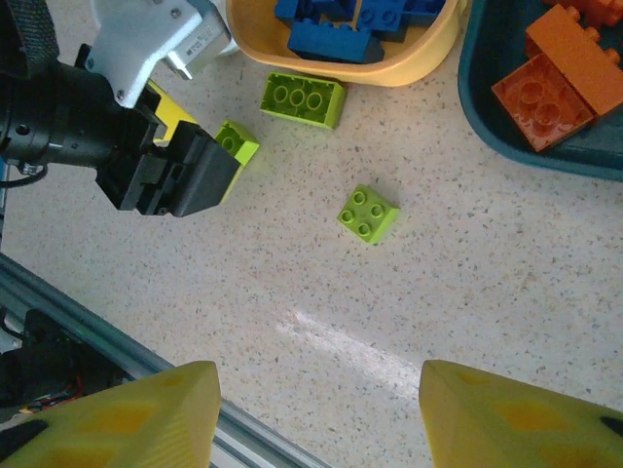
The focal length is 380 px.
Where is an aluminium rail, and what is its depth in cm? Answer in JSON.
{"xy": [108, 340], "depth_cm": 45.3}
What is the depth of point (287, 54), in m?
0.311
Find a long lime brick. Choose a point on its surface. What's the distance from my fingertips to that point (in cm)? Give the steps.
Where the fingertips would meet: pixel (318, 379), depth ≈ 9.3 cm
Long lime brick: pixel (303, 98), depth ≈ 29.2 cm
Ahead = object depth - fingertip depth = 29.2 - 9.3 = 19.9 cm
Right of the fingertips ≈ -0.9 cm
Down from the fingertips ≈ -14.1 cm
Total distance = √(ahead² + right² + down²) = √(19.9² + (-0.9)² + (-14.1)²) = 24.4 cm
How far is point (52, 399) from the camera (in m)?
0.445
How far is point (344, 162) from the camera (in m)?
0.301
